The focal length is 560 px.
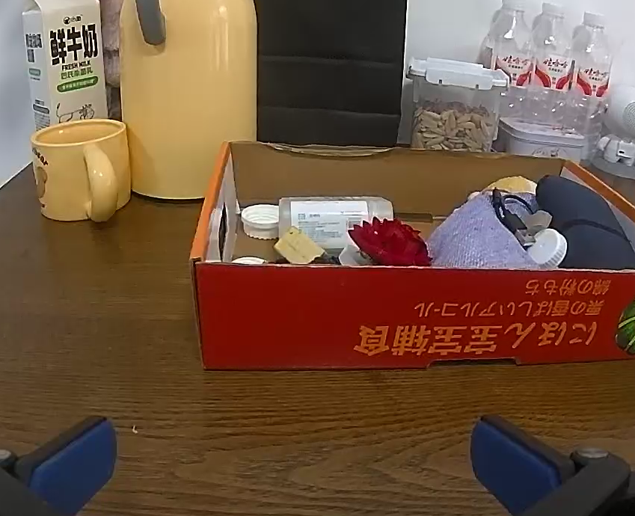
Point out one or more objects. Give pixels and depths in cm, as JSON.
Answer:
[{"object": "red box", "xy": [449, 322], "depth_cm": 30.4}]

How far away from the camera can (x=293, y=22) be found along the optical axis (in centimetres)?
60.7

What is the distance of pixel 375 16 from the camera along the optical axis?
1.959ft

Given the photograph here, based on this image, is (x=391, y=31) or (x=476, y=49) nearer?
(x=391, y=31)

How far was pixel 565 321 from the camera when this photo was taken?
1.024ft

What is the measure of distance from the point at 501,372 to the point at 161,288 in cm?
24.0

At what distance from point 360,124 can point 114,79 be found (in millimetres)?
297

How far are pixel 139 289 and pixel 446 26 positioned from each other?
0.560 meters

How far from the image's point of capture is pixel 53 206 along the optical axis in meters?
0.484

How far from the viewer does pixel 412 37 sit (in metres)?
0.719

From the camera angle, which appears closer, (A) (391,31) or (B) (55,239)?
(B) (55,239)

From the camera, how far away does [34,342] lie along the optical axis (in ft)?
1.065

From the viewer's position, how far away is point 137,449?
0.836ft

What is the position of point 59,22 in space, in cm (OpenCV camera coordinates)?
(-27.6, -25.8, 52.1)

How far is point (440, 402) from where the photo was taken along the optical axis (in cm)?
29.8

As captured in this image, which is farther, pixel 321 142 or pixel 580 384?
pixel 321 142

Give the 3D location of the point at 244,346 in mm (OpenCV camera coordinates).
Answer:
(-40, 49, 304)

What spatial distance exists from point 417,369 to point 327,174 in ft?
0.754
